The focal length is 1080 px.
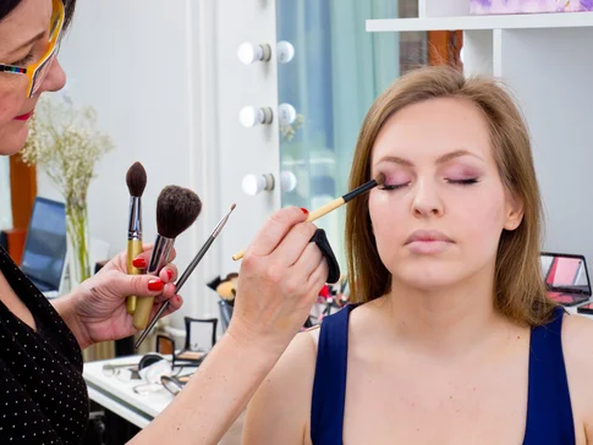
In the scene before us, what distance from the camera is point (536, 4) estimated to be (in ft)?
4.97

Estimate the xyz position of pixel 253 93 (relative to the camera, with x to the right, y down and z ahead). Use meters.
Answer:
(-0.11, -0.32, 2.65)

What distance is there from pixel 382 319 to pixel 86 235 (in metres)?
1.92

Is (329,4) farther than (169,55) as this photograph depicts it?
No

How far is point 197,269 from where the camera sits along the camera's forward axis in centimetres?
291

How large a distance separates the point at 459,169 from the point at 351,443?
325 mm

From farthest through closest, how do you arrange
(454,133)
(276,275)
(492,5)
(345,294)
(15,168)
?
(15,168)
(345,294)
(492,5)
(454,133)
(276,275)

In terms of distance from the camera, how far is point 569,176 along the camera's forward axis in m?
1.65

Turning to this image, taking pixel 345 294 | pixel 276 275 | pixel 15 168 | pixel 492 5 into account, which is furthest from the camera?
pixel 15 168

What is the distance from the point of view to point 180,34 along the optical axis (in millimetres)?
2891

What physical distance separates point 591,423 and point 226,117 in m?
1.75

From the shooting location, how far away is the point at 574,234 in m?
1.68

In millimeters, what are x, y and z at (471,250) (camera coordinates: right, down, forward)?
(192, 30, 1186)

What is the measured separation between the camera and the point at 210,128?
9.24 feet

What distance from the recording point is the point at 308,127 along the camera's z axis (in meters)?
2.52

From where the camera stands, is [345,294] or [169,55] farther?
[169,55]

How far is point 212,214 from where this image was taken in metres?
2.84

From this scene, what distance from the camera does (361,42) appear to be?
2323 mm

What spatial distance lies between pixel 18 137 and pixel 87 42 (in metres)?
2.44

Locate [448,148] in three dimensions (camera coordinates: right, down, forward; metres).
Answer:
(0.17, -0.08, 1.20)

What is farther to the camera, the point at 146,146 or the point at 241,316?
the point at 146,146

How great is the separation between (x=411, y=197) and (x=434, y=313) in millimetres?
146

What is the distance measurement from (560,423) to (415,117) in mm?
373
